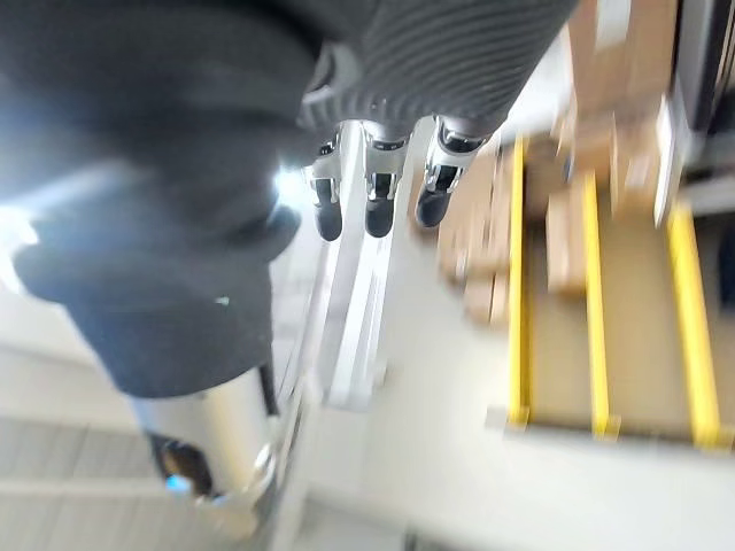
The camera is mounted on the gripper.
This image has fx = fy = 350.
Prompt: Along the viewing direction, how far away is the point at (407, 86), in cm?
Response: ~6.5 centimeters

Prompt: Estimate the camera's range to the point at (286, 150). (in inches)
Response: ~2.6 inches

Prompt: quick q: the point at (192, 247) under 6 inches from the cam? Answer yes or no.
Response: yes

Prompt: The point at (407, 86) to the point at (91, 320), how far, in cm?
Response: ~8.2 centimeters

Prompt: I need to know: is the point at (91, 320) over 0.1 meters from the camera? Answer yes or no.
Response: no

